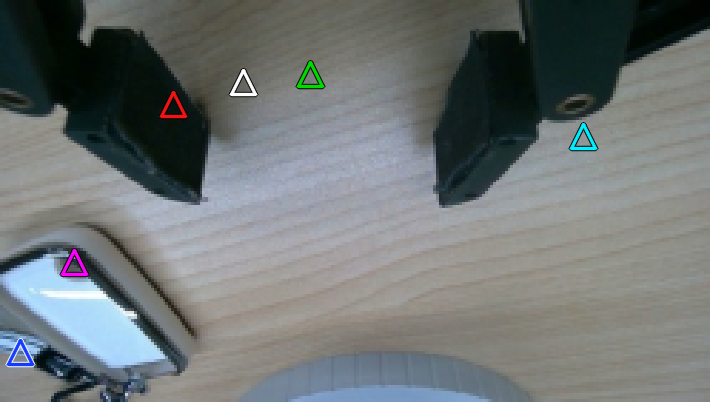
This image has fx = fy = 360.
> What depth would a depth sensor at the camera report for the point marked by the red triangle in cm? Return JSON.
{"result_cm": 7.8}
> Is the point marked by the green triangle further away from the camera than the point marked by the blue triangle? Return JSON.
{"result": false}
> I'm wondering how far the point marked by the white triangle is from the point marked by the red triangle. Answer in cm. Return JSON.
{"result_cm": 2.6}
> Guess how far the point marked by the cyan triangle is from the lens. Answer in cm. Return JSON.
{"result_cm": 10.6}
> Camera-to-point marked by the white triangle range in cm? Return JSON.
{"result_cm": 9.9}
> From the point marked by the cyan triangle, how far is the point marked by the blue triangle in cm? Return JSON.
{"result_cm": 21.7}
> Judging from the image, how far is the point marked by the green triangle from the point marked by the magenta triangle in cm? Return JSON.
{"result_cm": 9.4}
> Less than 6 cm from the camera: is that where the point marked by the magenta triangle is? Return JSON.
{"result": false}
